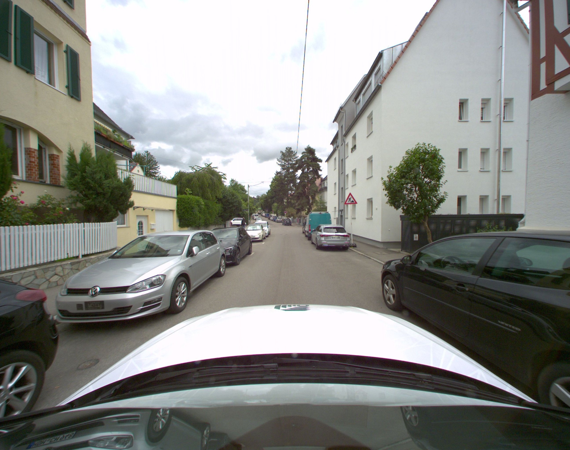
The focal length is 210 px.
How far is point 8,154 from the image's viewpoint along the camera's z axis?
189 inches

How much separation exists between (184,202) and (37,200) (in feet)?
29.5

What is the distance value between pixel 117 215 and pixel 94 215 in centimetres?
70

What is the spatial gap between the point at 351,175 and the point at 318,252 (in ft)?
31.8

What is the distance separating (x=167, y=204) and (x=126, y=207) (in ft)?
21.3

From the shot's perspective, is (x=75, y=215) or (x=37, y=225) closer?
(x=37, y=225)

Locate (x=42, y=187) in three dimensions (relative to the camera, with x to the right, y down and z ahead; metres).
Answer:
(-7.71, -1.13, 6.67)

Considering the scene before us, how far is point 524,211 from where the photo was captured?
5056 millimetres

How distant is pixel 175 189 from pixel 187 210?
1722 millimetres

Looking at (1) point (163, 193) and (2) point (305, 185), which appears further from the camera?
(2) point (305, 185)

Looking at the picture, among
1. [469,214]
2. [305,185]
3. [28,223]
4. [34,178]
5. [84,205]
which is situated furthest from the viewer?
[305,185]

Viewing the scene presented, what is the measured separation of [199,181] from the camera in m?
18.0

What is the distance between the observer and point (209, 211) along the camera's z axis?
18.6m

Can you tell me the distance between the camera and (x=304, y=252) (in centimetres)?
1123

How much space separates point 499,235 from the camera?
7.03ft

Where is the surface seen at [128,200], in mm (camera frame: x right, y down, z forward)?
(-5962, -847, 7909)

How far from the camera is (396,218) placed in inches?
490

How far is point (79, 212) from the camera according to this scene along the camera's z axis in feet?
25.5

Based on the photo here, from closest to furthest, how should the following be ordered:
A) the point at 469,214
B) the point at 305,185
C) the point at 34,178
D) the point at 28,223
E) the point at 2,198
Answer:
1. the point at 2,198
2. the point at 28,223
3. the point at 34,178
4. the point at 469,214
5. the point at 305,185

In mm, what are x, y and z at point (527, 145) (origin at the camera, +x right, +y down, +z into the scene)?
(5690, -1835, 5085)

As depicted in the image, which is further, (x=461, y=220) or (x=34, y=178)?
(x=461, y=220)

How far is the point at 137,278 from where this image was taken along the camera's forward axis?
3307 mm

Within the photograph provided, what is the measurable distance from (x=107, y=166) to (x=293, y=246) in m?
9.74
